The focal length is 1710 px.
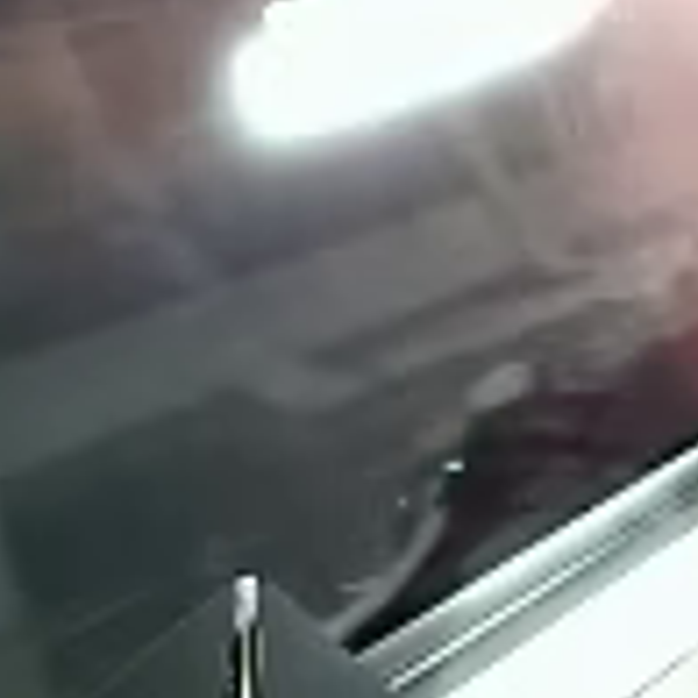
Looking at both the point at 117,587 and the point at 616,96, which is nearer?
the point at 117,587

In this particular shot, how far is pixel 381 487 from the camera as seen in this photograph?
596 millimetres

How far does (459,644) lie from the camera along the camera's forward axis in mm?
608

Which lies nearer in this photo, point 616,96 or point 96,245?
point 96,245

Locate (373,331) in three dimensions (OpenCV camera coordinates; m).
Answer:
(0.009, -0.006, 0.609)

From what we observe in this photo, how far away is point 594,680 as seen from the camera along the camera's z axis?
630 mm

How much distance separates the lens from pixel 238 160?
0.582 metres

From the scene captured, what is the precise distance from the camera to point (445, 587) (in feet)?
1.998

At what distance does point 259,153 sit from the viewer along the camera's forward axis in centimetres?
59.0

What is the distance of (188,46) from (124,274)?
0.089 m

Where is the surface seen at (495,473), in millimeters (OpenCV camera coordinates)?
(54, 46, 637)

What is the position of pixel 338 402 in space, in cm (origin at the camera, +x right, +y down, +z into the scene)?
(-0.4, 1.8, 59.1)

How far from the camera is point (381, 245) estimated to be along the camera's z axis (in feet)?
2.039

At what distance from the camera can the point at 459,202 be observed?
658 millimetres

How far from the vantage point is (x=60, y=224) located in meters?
0.524

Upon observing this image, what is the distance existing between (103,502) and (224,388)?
64mm

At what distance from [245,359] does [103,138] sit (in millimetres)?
86

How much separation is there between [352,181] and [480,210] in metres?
0.069

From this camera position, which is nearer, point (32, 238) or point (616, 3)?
point (32, 238)

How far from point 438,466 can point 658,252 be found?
177 mm

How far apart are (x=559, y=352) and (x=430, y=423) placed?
8.3 cm
